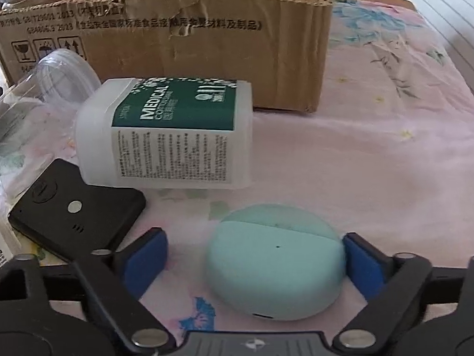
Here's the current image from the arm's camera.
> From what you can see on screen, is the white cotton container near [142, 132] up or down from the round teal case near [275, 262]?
up
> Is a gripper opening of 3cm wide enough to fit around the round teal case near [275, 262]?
No.
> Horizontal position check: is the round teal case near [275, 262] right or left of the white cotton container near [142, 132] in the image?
right
